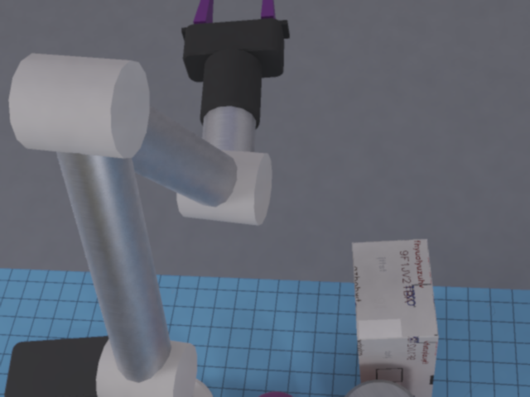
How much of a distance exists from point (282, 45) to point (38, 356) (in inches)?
16.76

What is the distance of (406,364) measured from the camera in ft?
2.38

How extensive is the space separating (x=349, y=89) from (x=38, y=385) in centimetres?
138.8

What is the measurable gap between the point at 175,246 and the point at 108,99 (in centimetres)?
139.2

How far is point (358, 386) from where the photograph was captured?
709 mm

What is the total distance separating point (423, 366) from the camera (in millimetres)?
731

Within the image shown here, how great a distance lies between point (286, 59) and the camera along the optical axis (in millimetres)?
2169

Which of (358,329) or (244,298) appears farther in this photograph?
(244,298)

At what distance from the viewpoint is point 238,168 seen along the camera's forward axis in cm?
68.9

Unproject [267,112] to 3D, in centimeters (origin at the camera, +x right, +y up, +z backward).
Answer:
(0.5, 22.2, -207.1)

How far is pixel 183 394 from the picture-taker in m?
0.70

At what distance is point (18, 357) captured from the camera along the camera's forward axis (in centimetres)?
88.1

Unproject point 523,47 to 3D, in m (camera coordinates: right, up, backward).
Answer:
(0.669, 0.391, -2.085)

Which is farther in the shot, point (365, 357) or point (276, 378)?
point (276, 378)

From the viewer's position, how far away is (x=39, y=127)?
51.2cm

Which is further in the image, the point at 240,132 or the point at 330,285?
the point at 330,285

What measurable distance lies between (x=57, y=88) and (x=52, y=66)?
0.061ft

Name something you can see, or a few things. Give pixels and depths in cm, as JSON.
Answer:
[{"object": "box", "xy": [396, 313], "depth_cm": 69.5}]
